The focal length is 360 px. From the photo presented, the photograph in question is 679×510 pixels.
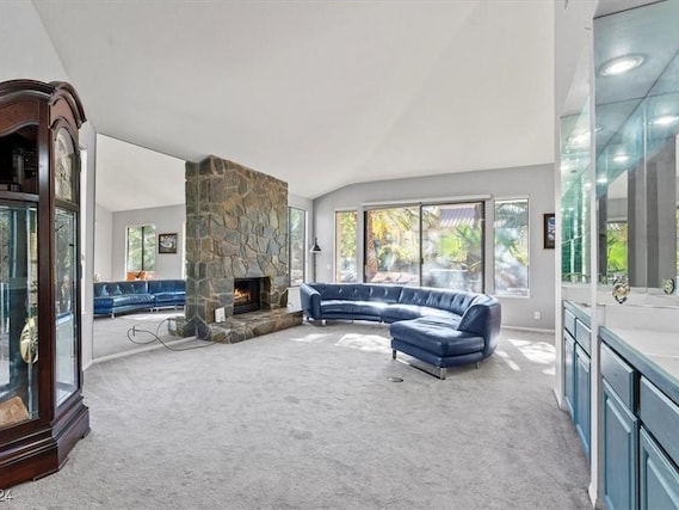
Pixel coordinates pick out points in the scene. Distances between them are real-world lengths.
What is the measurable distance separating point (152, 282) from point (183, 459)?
22.3ft

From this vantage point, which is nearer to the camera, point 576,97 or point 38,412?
point 38,412

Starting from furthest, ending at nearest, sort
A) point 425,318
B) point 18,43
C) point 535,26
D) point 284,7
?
point 425,318 → point 535,26 → point 284,7 → point 18,43

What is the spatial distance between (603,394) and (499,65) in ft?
11.8

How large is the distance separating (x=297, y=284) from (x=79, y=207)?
17.5ft

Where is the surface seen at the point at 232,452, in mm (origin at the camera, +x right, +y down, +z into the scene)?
(-651, 1190, 2156)

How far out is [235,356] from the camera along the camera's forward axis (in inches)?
166

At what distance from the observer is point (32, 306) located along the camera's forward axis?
2.05 metres

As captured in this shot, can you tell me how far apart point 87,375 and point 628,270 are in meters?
4.59

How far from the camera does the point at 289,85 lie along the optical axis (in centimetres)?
385

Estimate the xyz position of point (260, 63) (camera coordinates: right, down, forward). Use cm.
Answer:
(-75, -182, 340)

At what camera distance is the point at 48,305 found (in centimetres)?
198

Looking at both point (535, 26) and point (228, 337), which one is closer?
point (535, 26)

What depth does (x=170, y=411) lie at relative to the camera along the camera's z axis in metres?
2.71

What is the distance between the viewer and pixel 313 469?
1.99 m

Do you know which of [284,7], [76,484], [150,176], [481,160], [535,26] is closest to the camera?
[76,484]

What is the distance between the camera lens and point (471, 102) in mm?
4700

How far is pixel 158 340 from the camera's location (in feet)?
16.3

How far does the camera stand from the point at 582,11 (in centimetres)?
203

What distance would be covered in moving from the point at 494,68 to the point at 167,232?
8175mm

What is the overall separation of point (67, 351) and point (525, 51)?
486 centimetres

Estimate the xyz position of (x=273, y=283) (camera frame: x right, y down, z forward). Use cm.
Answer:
(-119, 51, 645)

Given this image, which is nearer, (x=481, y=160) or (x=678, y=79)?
(x=678, y=79)
